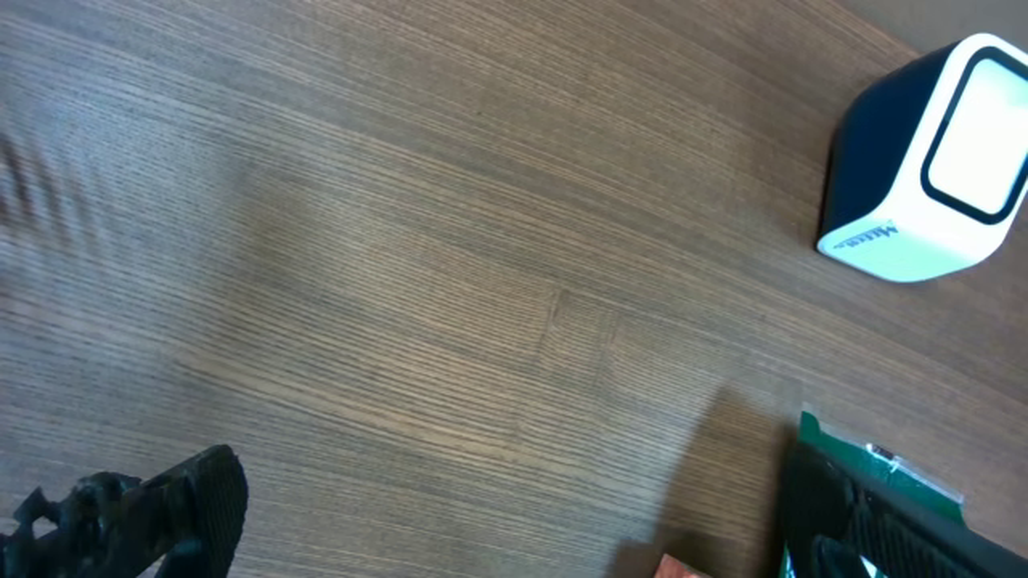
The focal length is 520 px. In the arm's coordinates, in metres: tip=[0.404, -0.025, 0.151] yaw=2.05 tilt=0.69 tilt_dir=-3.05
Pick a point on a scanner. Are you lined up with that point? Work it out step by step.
Scanner: at (940, 161)
Spot straight below the gripper: (412, 415)
Gap right in the image ~ 0.274 m
Gap up in the image ~ 0.137 m
Image right, in the arm's axes = (cos(yaw), sin(yaw)) = (cos(2.05), sin(2.05)) = (-0.461, 0.887)
Image up, in the arm's axes = (-sin(yaw), cos(yaw)) = (-0.887, -0.461)
Move = gap right * image right + gap up * image up = 0.274 * (-0.461, 0.887) + 0.137 * (-0.887, -0.461) = (-0.248, 0.180) m
New position = tip + move = (0.404, -0.025) + (-0.248, 0.180) = (0.156, 0.155) m
Length of the move = sqrt((-0.248)**2 + 0.180**2) = 0.306 m
Lined up (within 0.02 m)? 0.306 >= 0.02, so no
